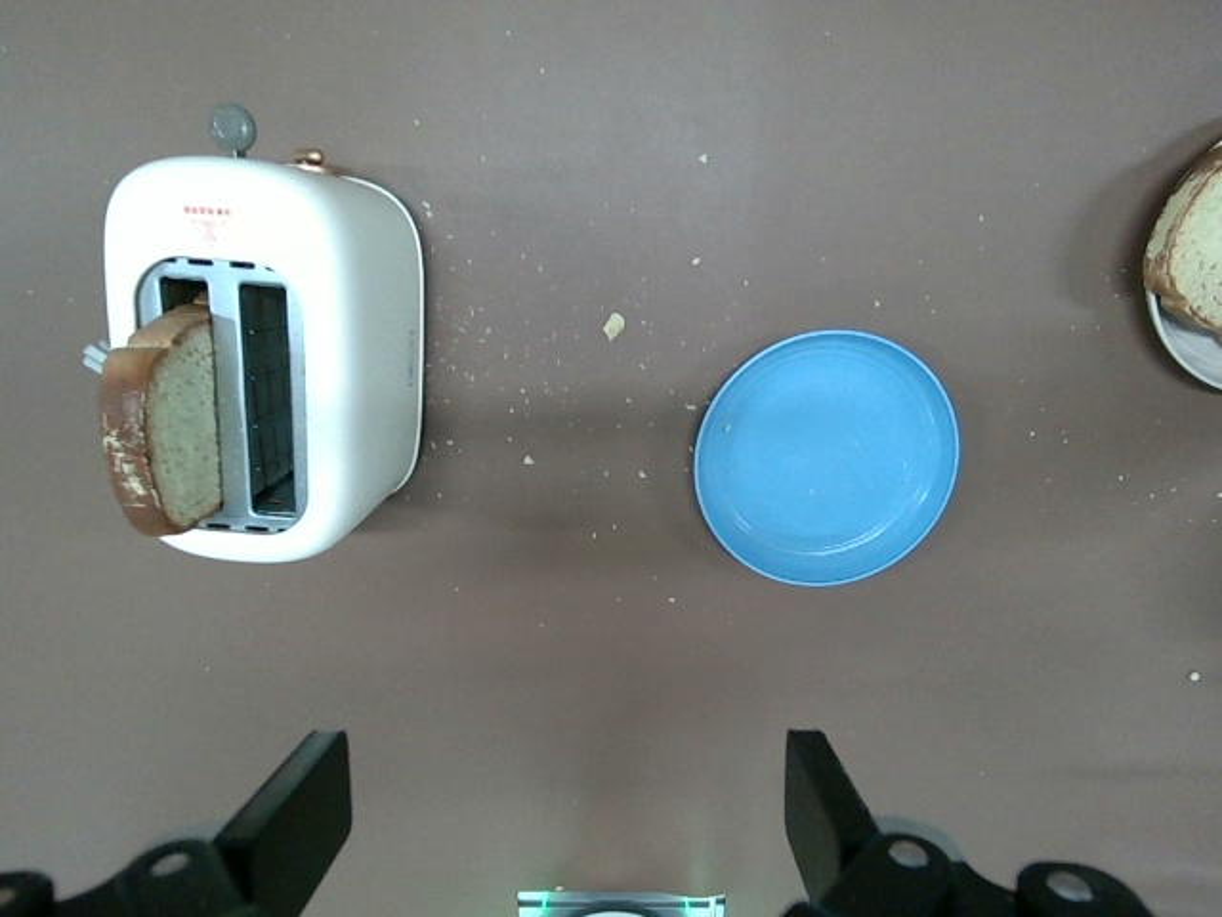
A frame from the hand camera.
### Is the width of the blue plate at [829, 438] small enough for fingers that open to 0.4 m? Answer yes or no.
yes

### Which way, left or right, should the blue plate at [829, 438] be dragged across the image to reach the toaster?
left

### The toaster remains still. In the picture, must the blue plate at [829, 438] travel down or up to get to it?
up

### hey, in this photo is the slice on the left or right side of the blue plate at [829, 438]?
left

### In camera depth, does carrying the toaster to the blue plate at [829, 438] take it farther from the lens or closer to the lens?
farther

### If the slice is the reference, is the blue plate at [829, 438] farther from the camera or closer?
farther

